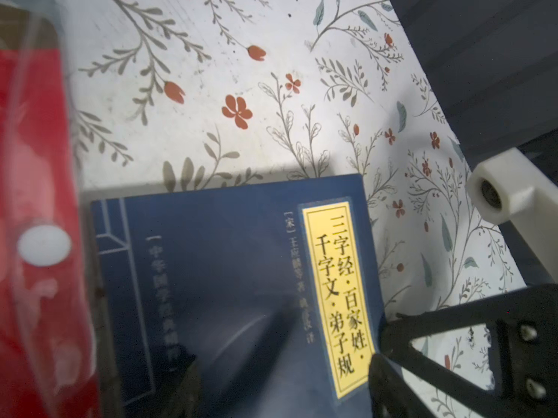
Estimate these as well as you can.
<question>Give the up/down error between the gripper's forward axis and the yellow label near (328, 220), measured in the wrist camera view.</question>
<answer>Roughly 1.1 inches up.</answer>
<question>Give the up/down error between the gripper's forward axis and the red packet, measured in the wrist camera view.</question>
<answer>Roughly 0.8 inches up.</answer>
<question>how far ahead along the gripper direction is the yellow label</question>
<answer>Close to 2.4 inches.</answer>
